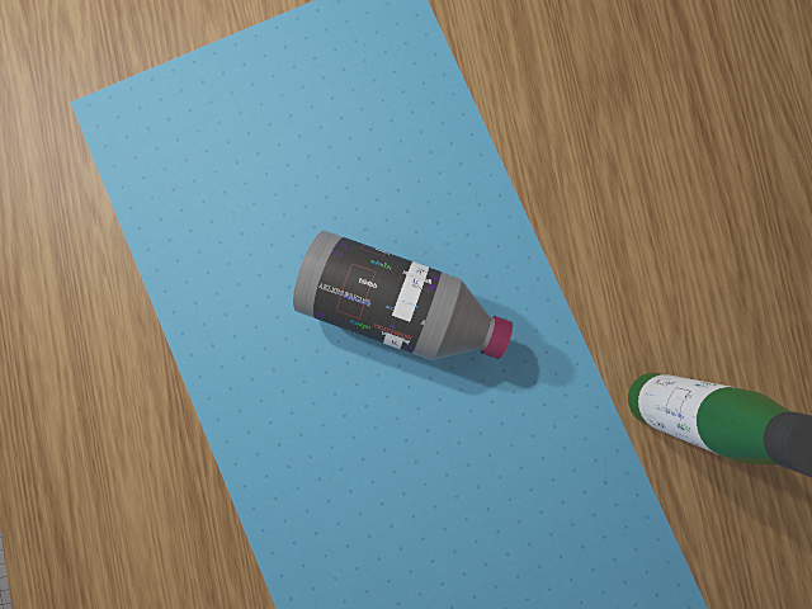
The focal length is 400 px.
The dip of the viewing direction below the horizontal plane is 87°.
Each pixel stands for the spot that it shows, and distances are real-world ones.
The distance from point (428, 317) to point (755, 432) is 8 in.
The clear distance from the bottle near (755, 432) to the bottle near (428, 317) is 5 in.
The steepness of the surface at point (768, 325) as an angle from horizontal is 0°.
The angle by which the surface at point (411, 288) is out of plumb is 71°.
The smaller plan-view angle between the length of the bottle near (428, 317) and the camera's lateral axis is 20°.
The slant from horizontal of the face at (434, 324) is 13°.
